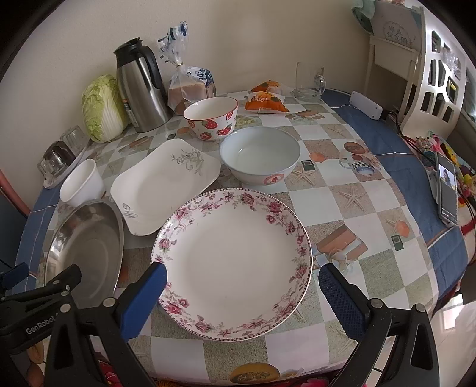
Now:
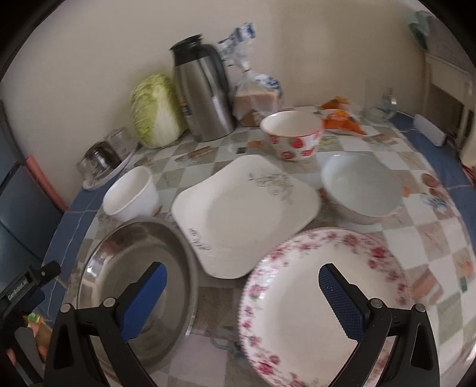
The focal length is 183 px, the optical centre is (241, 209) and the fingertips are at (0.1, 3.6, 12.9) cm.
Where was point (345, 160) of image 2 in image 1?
[250, 132]
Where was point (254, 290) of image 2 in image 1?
[163, 243]
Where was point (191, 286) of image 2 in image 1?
[120, 247]
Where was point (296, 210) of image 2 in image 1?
[203, 179]
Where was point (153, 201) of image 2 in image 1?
[98, 187]
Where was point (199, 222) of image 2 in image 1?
[131, 198]
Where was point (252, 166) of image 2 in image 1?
[174, 148]
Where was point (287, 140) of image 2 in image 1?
[201, 123]
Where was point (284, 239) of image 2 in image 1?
[187, 201]
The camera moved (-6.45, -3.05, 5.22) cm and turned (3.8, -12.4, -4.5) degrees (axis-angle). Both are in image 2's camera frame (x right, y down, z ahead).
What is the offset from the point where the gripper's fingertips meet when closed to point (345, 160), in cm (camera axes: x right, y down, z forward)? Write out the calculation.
In image 1: (250, 132)
Lens distortion: too large to triangulate
Depth by eye ~ 22.4 cm
Right of the camera ~ 14.8 cm
Down from the camera ~ -7.1 cm
From the fingertips = (right, down, depth) - fingertips = (14.8, -7.1, 22.4) - (0.1, 3.6, 12.9) = (14.7, -10.7, 9.5) cm
Would closing now pinch that exact spot? no
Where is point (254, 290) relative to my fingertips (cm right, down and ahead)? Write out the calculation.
In image 1: (163, 243)
Lens distortion: too large to triangulate
Depth by eye ~ 16.8 cm
Right of the camera ~ 1.3 cm
Down from the camera ~ 8.0 cm
From the fingertips = (right, down, depth) - fingertips = (1.3, 8.0, 16.8) - (0.1, 3.6, 12.9) = (1.2, 4.4, 3.9) cm
Would closing now pinch that exact spot? no
